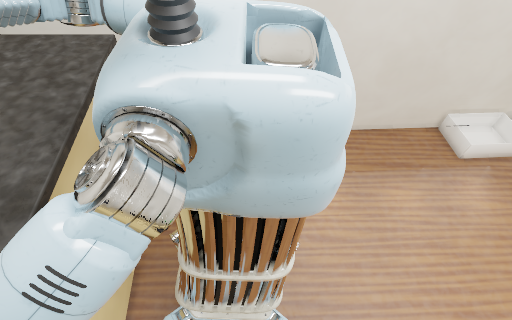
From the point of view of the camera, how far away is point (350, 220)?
1754mm

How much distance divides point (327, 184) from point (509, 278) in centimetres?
177.5

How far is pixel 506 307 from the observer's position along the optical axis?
1.473 m

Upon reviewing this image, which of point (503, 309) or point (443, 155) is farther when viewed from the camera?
point (443, 155)

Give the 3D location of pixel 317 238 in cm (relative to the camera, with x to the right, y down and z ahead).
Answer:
(35.0, 44.7, 167.0)

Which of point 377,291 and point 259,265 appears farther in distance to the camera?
point 377,291

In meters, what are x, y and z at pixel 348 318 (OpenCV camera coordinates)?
(0.445, 0.762, 1.410)

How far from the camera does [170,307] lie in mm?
1408

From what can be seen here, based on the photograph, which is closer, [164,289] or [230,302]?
[230,302]

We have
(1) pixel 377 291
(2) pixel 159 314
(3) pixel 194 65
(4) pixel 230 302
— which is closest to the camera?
(3) pixel 194 65

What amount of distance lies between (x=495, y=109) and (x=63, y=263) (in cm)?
283.5

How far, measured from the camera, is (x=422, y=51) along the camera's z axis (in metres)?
1.789

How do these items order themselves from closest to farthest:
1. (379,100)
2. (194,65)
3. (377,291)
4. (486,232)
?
1. (194,65)
2. (377,291)
3. (486,232)
4. (379,100)

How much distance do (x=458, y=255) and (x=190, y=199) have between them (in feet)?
5.775

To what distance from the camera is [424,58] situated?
1.828 meters

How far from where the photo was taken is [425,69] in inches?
74.50

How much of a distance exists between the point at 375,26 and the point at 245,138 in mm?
1609

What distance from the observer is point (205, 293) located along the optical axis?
1.055 meters

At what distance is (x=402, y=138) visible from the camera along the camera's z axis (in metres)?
2.227

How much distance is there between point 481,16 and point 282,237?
1.846 metres

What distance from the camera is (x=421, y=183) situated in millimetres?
1956

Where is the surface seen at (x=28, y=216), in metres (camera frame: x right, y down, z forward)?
(-0.547, 0.136, 0.705)

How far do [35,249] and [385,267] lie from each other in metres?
1.659
